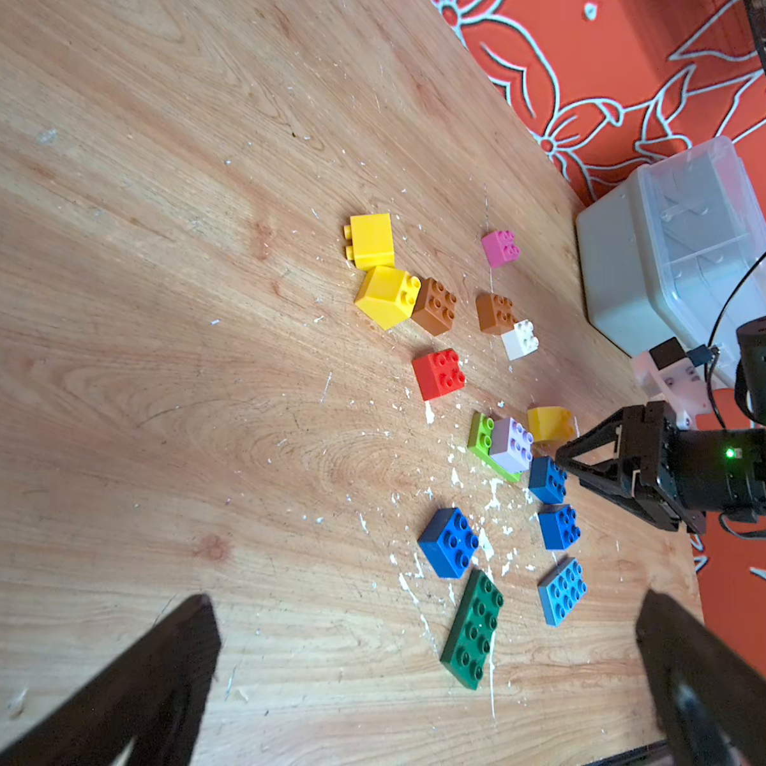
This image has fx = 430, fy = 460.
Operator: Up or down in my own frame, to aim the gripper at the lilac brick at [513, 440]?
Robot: down
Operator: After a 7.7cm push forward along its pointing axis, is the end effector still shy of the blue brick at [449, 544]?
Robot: yes
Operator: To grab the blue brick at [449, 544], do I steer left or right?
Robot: right
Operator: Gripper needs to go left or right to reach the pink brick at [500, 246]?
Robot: right
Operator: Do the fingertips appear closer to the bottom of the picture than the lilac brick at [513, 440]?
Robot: yes
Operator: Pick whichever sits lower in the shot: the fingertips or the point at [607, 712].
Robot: the point at [607, 712]
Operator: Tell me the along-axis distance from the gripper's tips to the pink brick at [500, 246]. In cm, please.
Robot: about 39.6cm
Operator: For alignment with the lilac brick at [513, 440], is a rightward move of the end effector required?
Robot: yes
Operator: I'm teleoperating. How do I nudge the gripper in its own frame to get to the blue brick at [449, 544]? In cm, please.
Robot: right: 1.8cm, down: 14.0cm, forward: 14.6cm
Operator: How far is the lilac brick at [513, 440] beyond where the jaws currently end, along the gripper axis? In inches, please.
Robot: about 9.2in
